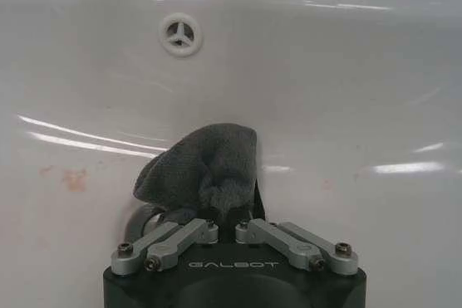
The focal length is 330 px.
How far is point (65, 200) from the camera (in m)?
0.240
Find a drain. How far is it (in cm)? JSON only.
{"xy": [179, 34], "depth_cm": 20.8}
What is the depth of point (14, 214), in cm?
23.3
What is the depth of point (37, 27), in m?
0.221
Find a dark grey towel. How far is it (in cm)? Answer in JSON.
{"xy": [207, 172], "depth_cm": 20.7}
